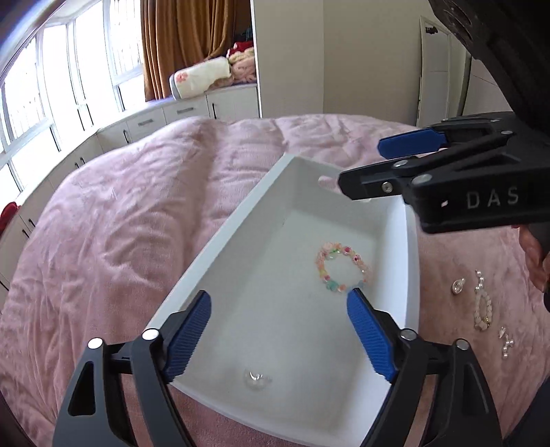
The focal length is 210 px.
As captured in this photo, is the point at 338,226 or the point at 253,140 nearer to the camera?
the point at 338,226

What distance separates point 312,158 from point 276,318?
38.6 centimetres

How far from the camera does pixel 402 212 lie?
225 millimetres

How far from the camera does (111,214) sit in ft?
1.158

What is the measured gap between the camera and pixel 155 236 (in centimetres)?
27.1

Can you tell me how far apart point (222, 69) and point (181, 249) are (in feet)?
4.735

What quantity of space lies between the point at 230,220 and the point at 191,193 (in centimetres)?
21.7

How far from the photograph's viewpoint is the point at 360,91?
1.093m

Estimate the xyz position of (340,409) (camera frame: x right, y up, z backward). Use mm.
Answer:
(65, -178, -157)

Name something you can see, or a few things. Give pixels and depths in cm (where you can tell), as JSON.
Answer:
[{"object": "white tray", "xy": [220, 241], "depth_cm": 17.0}, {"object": "pearl bracelet", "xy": [483, 306]}, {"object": "colourful bead bracelet", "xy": [344, 272]}]

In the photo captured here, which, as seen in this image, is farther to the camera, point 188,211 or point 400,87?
point 400,87

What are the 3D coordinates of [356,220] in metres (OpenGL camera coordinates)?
(0.122, 0.025, -0.308)

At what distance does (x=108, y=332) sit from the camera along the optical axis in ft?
0.573

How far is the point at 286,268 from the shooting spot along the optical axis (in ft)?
0.900

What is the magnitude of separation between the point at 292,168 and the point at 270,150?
0.802 feet

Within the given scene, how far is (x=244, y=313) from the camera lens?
0.755 ft

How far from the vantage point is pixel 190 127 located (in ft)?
1.739
